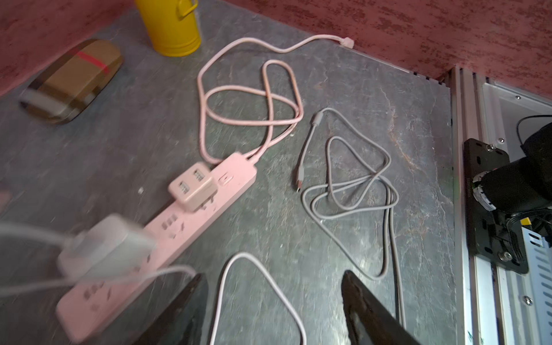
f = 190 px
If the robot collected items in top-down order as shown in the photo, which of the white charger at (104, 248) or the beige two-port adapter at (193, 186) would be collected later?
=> the white charger
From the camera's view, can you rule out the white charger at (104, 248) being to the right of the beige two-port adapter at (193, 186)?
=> yes
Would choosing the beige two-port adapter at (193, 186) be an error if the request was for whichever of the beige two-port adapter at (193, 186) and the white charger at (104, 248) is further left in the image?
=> yes
